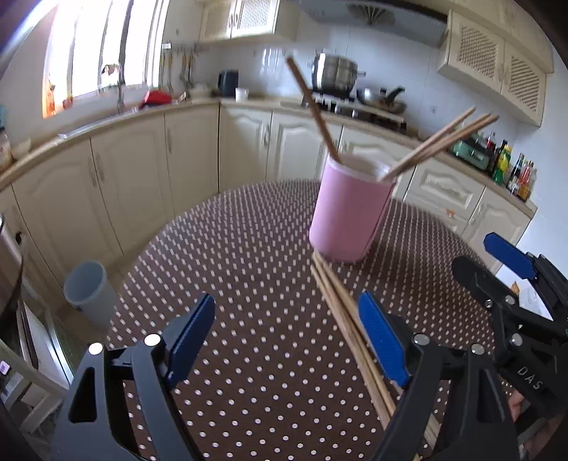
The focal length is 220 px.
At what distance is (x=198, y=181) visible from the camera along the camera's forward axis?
1365 mm

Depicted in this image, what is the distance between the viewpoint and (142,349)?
2.38 inches

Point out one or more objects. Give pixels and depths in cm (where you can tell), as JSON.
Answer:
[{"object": "brown polka-dot table", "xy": [248, 269], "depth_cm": 23.0}, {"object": "pink cup", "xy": [349, 213], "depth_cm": 22.0}, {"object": "grey bin", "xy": [91, 290]}]

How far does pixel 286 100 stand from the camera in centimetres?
154.5

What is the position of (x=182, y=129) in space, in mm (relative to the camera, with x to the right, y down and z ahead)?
(-592, -622, 1046)

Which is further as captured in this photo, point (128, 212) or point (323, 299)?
point (128, 212)

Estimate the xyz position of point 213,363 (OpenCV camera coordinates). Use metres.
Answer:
(-0.057, 0.098, 0.145)

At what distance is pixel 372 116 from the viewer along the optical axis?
1.024 m

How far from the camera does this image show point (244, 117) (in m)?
1.187

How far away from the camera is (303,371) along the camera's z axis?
0.151 m

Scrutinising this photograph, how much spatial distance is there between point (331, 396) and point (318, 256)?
159 mm

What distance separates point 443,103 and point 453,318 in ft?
5.188

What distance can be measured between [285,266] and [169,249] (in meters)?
0.139

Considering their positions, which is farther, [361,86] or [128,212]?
[361,86]

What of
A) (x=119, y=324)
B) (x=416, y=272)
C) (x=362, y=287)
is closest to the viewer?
(x=119, y=324)

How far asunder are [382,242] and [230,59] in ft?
7.113

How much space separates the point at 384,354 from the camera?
77mm

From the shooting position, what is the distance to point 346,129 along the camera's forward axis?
3.197 feet
